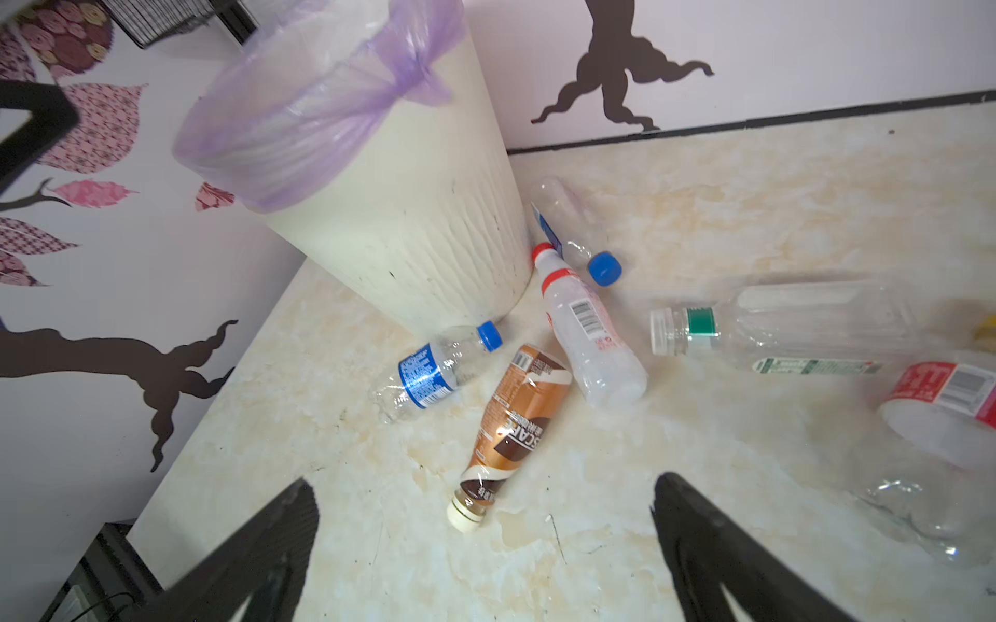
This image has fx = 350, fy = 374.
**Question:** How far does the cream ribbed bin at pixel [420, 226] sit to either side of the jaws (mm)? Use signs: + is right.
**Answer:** -48

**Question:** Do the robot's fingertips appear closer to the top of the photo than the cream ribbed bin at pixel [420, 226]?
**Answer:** no

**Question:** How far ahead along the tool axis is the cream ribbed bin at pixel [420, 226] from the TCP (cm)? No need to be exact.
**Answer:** 22

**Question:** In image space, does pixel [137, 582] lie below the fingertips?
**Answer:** yes

